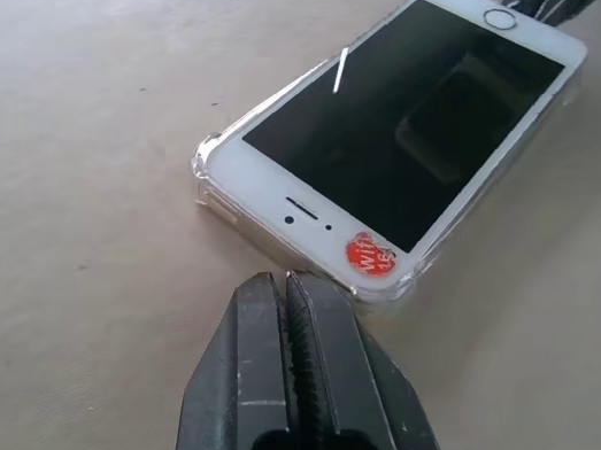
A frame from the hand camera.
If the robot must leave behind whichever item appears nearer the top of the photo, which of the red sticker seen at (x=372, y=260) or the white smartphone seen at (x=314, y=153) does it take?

The red sticker

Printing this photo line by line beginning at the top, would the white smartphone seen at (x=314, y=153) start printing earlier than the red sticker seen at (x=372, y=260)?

Yes

